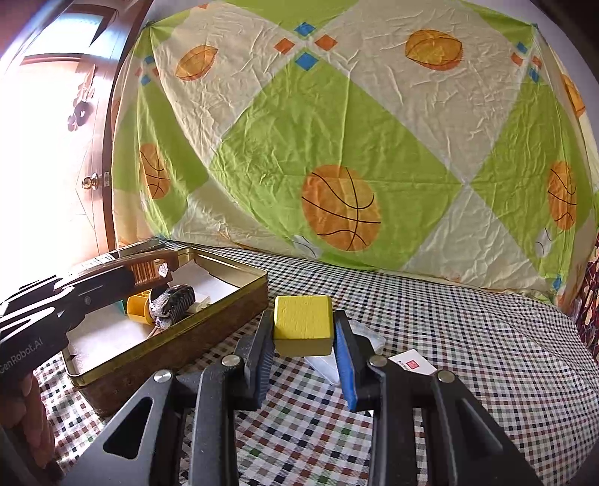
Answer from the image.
| estimated width of the yellow wooden cube | 28 mm |
| distant one of the yellow wooden cube, the checked tablecloth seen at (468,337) | the checked tablecloth |
